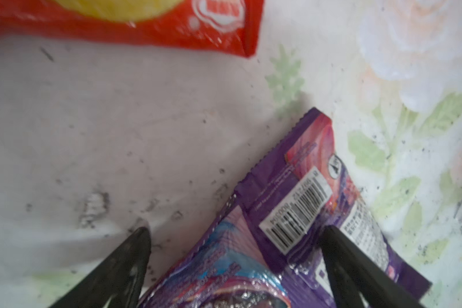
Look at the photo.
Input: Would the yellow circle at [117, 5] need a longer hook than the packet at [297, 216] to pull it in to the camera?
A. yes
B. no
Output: B. no
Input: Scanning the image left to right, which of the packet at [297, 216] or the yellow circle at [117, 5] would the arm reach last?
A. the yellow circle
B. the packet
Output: B. the packet
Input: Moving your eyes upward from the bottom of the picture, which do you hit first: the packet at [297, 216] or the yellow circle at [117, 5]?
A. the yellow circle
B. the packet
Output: B. the packet
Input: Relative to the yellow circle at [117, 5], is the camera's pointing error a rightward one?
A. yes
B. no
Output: A. yes
